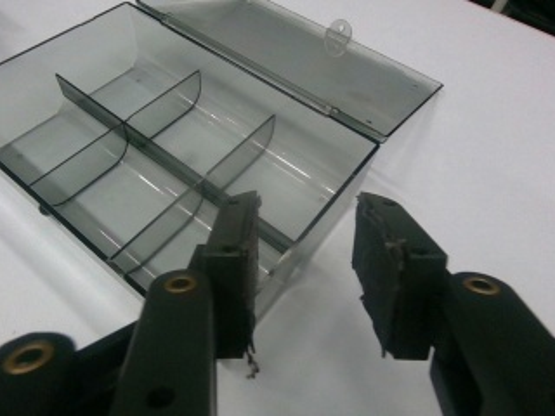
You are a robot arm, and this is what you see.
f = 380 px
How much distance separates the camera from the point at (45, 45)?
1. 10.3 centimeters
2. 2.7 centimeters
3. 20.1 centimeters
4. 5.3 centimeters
3
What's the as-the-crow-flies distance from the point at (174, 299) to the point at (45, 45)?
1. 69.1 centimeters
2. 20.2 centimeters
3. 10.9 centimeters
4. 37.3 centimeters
2
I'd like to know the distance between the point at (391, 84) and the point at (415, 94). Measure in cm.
1.9 centimeters
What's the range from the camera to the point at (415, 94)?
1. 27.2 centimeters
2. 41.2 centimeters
1
